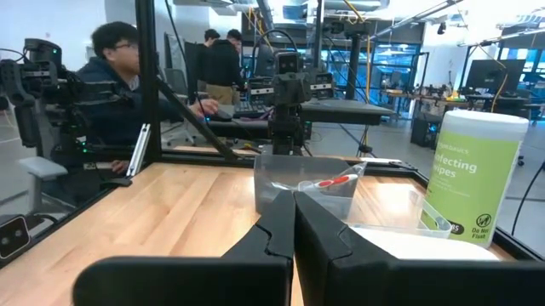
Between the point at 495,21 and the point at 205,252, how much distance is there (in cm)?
615.0

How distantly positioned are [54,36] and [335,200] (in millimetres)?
4878

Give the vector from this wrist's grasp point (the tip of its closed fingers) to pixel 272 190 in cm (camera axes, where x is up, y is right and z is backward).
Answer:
(-4.6, -0.7, -39.3)

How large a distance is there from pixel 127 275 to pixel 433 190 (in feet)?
1.72

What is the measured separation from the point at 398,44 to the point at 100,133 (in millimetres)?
5842

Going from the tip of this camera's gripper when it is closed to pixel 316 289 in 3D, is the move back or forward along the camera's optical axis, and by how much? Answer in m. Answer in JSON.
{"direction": "back", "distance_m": 0.039}

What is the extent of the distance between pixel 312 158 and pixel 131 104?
0.63 metres

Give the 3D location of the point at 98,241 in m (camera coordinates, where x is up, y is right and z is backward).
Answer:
(-0.129, -0.256, -0.407)

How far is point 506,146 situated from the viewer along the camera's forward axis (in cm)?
38.9

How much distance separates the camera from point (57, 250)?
0.38 meters

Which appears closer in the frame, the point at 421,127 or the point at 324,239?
the point at 324,239

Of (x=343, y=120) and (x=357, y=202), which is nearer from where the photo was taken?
(x=357, y=202)

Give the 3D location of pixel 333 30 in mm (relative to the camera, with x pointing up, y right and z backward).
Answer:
(594, 297, -1308)

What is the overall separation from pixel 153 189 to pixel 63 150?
1.247ft

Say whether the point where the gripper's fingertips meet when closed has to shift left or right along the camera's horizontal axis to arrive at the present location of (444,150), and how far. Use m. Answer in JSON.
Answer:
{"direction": "right", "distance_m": 0.267}

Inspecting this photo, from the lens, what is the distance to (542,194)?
300.6 centimetres

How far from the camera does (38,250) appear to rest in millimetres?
381

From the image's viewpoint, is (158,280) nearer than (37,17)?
Yes

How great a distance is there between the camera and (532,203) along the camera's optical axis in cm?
280.6

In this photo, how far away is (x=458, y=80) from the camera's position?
197.33 inches

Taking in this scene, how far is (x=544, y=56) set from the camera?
4.31 metres

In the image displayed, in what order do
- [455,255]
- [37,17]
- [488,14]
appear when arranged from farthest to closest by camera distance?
[488,14] → [37,17] → [455,255]

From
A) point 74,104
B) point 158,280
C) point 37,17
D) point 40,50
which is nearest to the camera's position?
point 158,280

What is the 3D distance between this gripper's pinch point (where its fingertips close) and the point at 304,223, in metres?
0.03

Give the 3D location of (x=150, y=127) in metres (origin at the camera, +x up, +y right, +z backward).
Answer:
(0.073, -0.327, -0.747)

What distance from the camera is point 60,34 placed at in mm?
3858

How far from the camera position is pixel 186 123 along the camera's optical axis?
84.4cm
